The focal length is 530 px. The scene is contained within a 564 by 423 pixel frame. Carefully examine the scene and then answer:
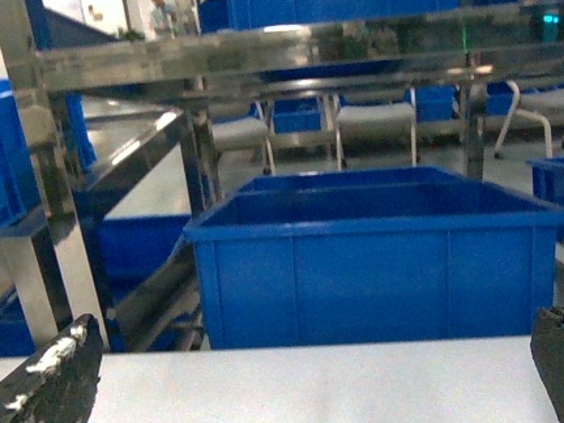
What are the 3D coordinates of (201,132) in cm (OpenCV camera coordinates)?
(-19.6, -19.4, 128.8)

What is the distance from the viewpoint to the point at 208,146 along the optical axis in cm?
130.3

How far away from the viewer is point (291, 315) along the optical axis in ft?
2.23

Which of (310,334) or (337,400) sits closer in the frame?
(337,400)

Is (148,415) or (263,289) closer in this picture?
(148,415)

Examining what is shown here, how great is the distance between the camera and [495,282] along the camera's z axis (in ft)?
2.12

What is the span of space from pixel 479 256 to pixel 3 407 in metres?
0.63

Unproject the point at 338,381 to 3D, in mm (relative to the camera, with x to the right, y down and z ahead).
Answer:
(59, 178, 551)

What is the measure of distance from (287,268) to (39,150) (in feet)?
1.04

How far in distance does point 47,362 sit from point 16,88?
1.777 ft

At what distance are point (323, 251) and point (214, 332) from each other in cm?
18.3

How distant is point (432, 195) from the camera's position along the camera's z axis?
3.179 ft

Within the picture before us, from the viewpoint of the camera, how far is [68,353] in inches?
3.30

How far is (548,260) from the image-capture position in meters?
0.64

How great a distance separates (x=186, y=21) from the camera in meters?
1.19

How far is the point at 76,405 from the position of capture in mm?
87

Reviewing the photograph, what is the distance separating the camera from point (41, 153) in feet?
1.85

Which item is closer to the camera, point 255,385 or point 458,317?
point 255,385

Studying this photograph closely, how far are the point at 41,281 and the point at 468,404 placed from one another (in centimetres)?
49.1

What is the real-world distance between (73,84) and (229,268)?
0.938 feet

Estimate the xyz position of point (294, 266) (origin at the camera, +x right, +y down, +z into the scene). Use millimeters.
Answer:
(15, 69, 663)
